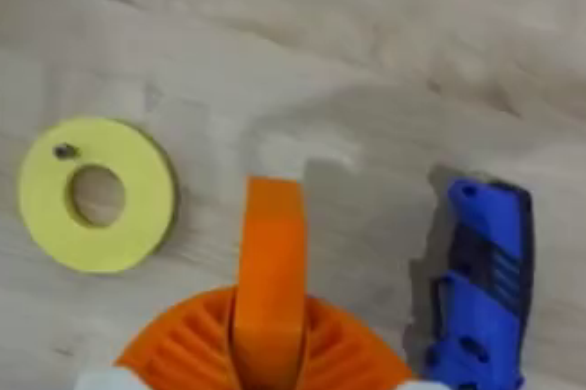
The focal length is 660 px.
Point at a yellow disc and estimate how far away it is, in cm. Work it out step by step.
Pixel: (88, 141)
Opposite edges: (20, 195), (175, 195)
Span in the image = 175 − 20 = 155 px
Actual span ≈ 9.1 cm
Distance from the camera = focal length × actual span ÷ span in the image = 660 × 9.1 ÷ 155 = 38.7 cm
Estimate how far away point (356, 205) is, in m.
0.389
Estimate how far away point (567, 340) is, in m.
0.397
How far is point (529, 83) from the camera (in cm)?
37.1
